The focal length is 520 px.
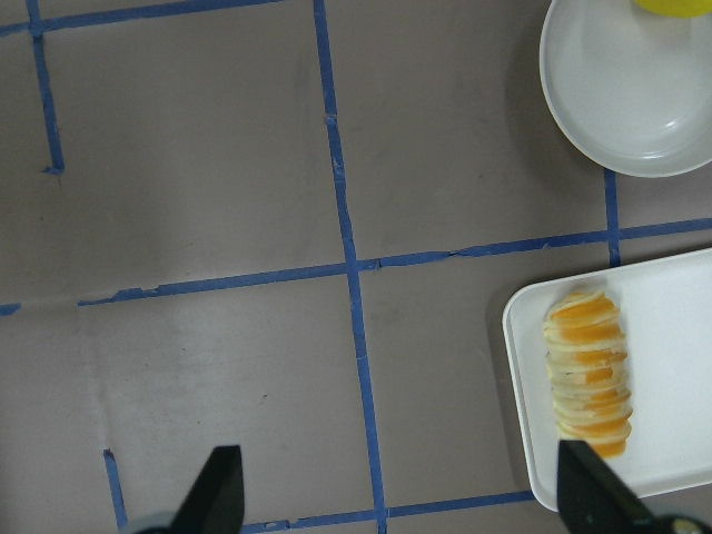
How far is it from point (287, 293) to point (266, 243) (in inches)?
1.92

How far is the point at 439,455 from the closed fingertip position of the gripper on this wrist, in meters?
0.356

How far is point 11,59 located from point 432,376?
18.22 inches

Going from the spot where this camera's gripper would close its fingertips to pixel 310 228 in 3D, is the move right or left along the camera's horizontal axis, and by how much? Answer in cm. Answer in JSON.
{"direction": "left", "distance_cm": 5.4}

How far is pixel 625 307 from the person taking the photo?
18.62 inches

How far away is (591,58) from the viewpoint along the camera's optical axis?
44.2 cm

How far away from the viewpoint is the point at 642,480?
19.30 inches

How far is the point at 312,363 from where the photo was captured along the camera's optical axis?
0.476 meters

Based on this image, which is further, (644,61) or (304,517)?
(304,517)

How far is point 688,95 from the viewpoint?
447 millimetres

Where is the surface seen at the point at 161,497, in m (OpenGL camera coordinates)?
(-0.186, -0.219, -0.490)

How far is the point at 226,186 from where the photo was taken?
0.456 metres

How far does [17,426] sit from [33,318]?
4.17 inches

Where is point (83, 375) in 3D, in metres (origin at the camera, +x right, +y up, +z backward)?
(-0.251, -0.099, -0.473)

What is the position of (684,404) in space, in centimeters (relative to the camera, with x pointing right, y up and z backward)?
(30.7, -12.9, -48.4)

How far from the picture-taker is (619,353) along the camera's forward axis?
0.441m

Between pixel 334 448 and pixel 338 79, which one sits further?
pixel 334 448

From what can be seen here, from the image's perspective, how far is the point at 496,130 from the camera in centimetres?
45.3

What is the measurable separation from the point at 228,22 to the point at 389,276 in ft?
0.849

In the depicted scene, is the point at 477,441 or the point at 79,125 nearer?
the point at 79,125

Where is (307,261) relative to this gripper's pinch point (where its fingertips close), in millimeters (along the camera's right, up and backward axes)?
(-57, 62, -305)

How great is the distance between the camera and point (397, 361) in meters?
0.477

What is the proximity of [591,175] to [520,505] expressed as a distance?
1.039ft

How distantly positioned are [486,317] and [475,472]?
150mm

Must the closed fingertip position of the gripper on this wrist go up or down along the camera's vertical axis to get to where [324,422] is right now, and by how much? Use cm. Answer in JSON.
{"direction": "down", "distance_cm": 8.7}
